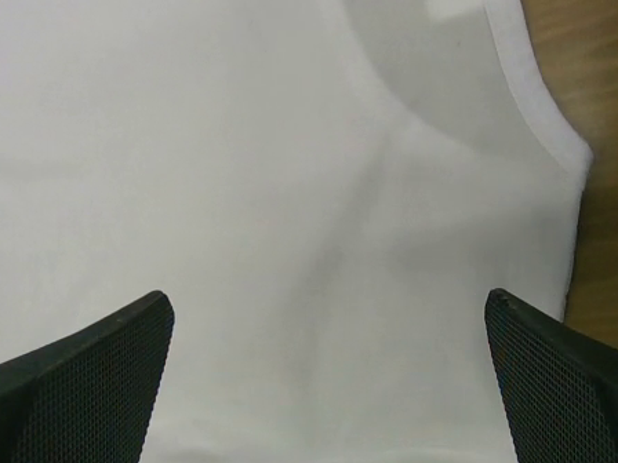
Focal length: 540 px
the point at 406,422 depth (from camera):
269 mm.
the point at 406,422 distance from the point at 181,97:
205 mm.
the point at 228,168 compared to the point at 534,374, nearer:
The point at 534,374.
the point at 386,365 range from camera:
269 mm.
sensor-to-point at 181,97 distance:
292 mm.
